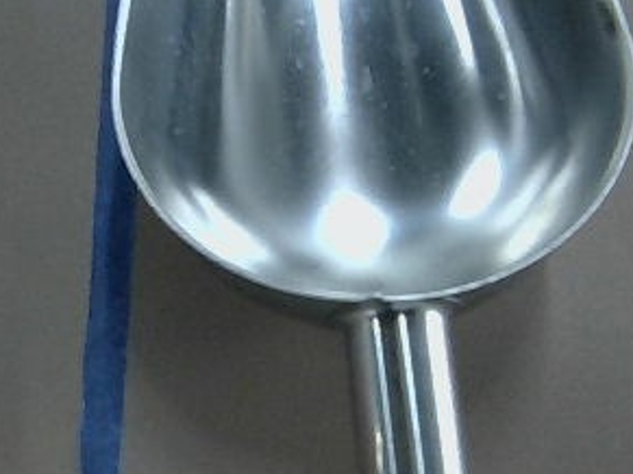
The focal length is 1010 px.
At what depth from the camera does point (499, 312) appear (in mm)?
228

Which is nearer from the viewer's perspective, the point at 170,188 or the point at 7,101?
the point at 170,188

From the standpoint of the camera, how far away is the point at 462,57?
0.745ft

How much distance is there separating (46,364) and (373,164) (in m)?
0.09

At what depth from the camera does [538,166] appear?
22.2 cm

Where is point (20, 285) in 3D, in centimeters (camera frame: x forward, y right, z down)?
(22.5, -6.8, 1.1)

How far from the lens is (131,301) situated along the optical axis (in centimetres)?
22.6

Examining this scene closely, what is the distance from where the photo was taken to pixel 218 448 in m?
0.22

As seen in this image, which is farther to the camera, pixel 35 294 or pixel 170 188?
pixel 35 294

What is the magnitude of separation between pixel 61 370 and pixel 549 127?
119mm

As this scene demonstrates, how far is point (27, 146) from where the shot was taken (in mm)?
232

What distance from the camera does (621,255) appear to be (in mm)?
232

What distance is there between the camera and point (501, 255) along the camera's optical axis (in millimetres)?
216

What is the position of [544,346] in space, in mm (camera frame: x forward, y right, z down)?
(227, 50, 24)

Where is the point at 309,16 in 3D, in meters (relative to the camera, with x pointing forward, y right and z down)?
(0.231, -0.002, -0.050)

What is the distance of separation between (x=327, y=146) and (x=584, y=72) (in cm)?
5.7

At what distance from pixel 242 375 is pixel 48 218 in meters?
0.06

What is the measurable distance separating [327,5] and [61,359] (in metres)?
0.10

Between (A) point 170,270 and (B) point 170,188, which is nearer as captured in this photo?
(B) point 170,188

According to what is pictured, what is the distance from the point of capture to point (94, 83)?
0.24 meters

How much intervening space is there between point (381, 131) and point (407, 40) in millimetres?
23
